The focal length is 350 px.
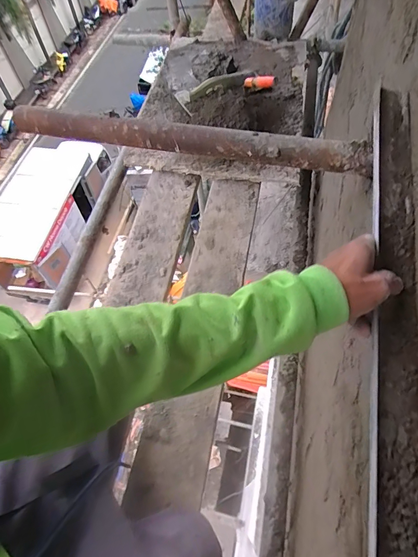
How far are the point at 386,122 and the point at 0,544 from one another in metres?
0.674

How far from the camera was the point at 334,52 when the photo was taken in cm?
161.3

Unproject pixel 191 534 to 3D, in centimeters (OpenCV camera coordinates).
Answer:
(-2.7, 39.6, 54.9)

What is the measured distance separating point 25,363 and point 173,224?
810mm

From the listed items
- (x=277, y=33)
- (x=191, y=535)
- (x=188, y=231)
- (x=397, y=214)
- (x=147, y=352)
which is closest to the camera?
(x=147, y=352)

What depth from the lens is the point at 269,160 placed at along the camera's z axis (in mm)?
572

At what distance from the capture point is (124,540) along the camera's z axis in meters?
0.491

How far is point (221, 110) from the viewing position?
3.718 feet

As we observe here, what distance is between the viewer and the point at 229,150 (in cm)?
57.2

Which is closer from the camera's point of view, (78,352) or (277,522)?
(78,352)

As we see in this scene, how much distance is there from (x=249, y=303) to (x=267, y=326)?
0.074 ft

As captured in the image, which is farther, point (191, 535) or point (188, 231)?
point (188, 231)

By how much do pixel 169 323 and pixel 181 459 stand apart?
520 millimetres

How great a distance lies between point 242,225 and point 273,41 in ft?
3.199

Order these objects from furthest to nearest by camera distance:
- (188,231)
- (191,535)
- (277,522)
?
(188,231)
(277,522)
(191,535)

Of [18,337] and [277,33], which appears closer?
[18,337]

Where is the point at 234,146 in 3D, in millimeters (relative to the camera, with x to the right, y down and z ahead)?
(40, -211, 568)

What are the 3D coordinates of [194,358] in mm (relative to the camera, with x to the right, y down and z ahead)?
(-12, 65, 288)

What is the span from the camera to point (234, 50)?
1.489 metres

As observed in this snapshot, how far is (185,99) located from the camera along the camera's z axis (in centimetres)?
126.2

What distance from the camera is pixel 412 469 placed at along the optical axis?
0.266m

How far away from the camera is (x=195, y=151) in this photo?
593 mm

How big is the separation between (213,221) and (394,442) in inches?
31.83
